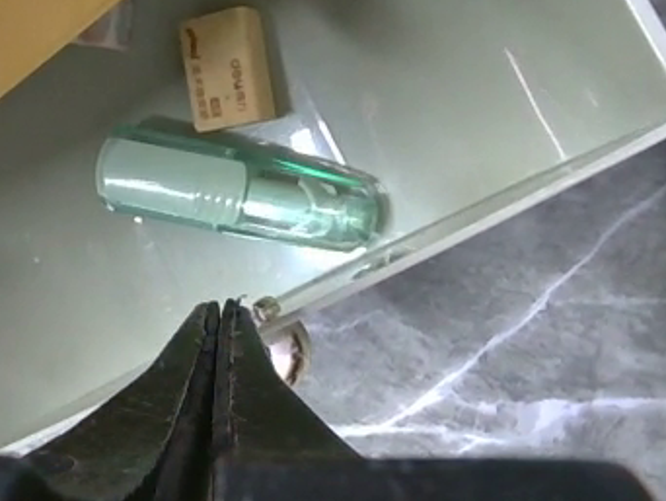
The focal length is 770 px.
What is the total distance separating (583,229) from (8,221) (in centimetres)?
17.6

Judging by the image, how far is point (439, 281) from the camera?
0.24m

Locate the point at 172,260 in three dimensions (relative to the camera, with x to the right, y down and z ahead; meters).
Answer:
(-0.056, 0.003, 0.261)

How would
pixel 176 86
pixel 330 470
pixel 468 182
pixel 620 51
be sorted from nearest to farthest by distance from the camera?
pixel 330 470 → pixel 620 51 → pixel 468 182 → pixel 176 86

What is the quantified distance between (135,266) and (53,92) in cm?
6.5

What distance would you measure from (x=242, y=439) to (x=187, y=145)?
0.505ft

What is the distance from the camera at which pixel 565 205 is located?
22.9 centimetres

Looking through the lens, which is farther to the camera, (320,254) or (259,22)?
(320,254)

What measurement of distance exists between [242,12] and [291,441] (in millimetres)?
155

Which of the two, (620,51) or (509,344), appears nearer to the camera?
(620,51)

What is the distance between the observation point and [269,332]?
0.19m

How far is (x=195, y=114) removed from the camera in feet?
0.72

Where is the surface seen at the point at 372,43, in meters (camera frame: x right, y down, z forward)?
(0.011, -0.057, 0.211)

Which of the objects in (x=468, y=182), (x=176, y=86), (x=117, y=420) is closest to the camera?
(x=117, y=420)

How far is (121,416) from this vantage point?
89 millimetres

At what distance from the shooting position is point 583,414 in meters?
0.24

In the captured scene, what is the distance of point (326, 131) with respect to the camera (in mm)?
224

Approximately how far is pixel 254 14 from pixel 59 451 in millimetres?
162

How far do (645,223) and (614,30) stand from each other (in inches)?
3.81

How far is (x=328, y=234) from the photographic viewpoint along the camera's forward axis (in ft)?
0.71

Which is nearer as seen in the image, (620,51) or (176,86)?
(620,51)

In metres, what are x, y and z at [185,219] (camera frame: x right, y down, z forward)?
(-0.044, -0.009, 0.225)

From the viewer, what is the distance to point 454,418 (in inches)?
9.73
